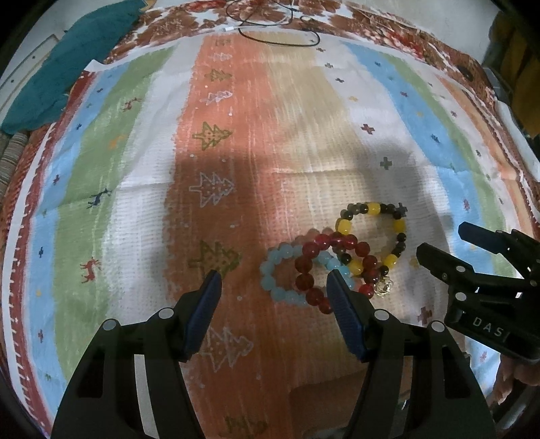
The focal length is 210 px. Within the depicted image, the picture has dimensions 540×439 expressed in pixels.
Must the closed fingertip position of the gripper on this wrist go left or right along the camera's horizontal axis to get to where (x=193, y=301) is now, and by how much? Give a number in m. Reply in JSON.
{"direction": "left", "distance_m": 0.036}

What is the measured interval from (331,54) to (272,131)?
270 millimetres

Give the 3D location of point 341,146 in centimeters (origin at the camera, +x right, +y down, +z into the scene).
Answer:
(7.5, -8.5, 21.0)

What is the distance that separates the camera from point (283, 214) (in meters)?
0.178

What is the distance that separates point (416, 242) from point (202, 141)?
0.809 feet

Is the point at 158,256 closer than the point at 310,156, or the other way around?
the point at 158,256

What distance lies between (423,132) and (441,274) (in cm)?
25.1

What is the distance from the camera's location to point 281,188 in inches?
7.34

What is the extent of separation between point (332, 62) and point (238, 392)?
47.0cm

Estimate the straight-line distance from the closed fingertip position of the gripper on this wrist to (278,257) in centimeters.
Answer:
3.2

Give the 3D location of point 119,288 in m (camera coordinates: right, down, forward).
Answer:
(-0.136, 0.058, 0.140)

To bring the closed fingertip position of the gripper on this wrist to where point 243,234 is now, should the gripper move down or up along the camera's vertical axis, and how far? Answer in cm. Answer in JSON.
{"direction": "up", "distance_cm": 2.6}

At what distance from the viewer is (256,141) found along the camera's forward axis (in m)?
0.203

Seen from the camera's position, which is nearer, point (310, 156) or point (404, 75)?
point (310, 156)

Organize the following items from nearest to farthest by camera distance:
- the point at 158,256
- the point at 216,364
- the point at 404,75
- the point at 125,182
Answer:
the point at 216,364 → the point at 158,256 → the point at 125,182 → the point at 404,75

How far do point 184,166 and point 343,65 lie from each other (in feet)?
1.085

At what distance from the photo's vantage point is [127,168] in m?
0.181

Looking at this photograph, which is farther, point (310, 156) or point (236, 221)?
point (310, 156)

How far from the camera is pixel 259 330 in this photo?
0.140 metres

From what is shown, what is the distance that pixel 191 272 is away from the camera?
0.152 metres

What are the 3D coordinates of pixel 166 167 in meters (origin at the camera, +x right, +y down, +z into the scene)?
(-0.107, -0.056, 0.183)

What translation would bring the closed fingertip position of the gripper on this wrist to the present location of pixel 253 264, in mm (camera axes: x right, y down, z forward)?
(-16, -3, 29)

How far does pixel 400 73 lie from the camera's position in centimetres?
31.5

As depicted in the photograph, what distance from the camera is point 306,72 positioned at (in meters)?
0.260

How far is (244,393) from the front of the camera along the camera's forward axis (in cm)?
11.8

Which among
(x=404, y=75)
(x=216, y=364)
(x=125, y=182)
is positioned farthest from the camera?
(x=404, y=75)

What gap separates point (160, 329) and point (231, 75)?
1.028 ft
